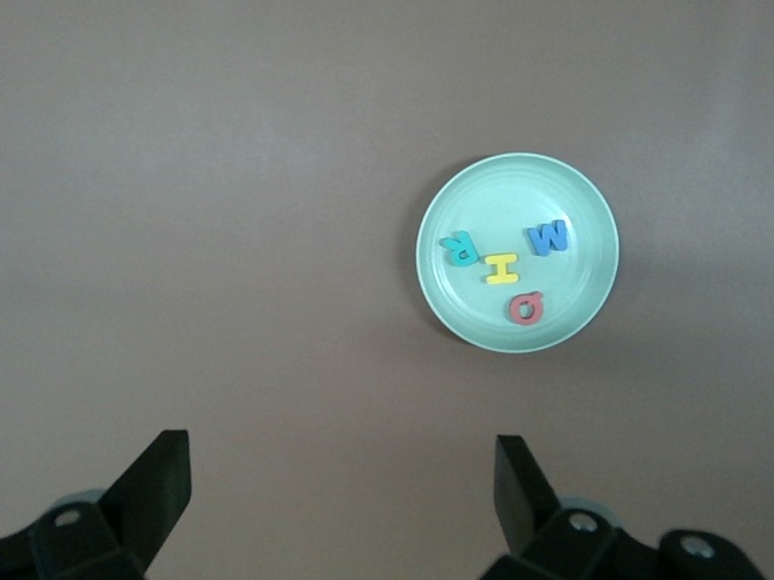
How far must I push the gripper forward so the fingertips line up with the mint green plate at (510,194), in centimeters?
37.2 centimeters.

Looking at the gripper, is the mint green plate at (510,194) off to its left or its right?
Right.

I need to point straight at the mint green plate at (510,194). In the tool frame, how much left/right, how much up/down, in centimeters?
Right by 14.6 centimeters, up by 10.0 centimeters.

